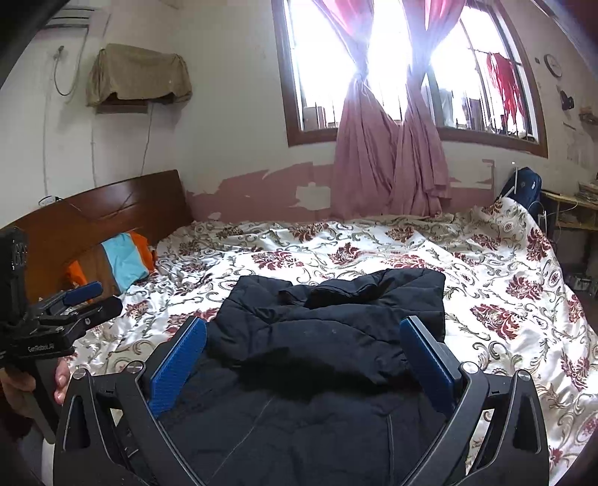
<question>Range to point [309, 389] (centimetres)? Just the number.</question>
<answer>29.9</answer>
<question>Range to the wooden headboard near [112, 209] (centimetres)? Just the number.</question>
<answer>94.5</answer>
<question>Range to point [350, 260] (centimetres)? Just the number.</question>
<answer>82.7</answer>
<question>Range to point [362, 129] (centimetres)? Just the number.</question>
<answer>105.6</answer>
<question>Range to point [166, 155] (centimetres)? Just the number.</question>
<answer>137.2</answer>
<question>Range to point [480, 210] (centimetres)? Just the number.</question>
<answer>90.8</answer>
